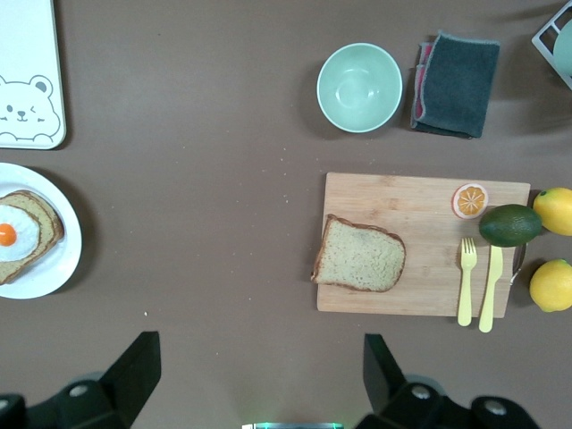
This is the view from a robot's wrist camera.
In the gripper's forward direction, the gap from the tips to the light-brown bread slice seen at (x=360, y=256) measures 39.1 cm.
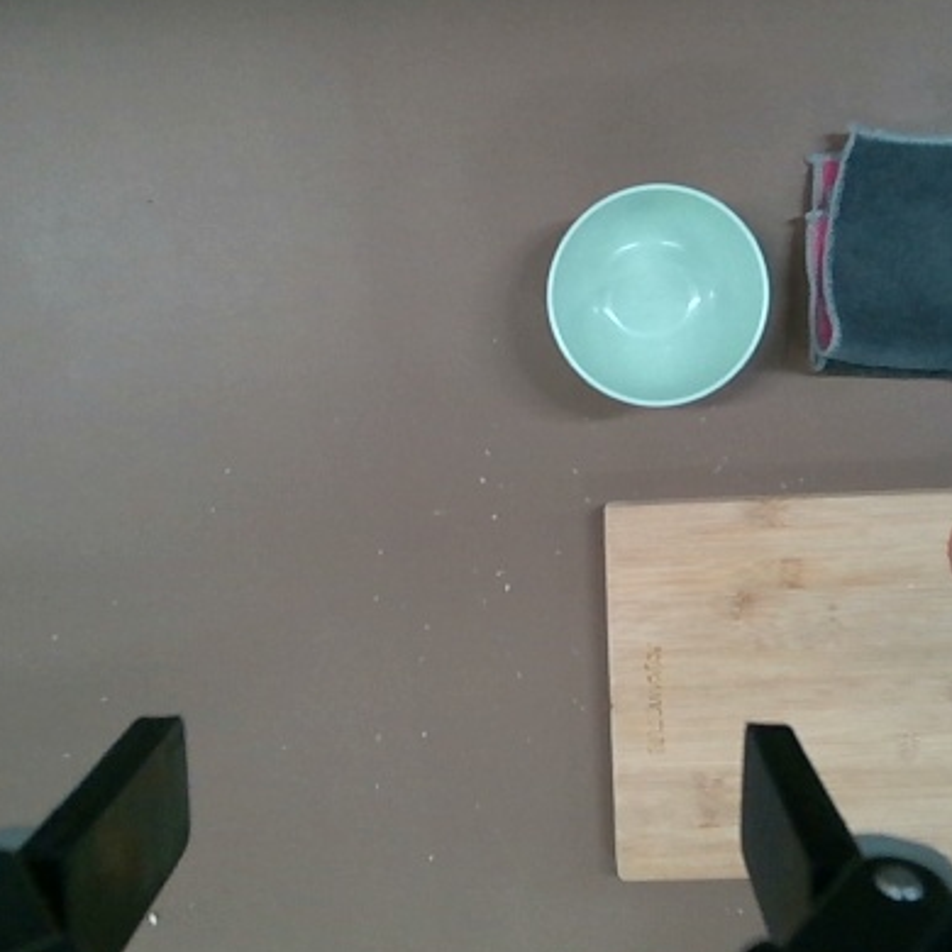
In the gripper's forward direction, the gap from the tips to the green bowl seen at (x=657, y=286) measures 40.0 cm.
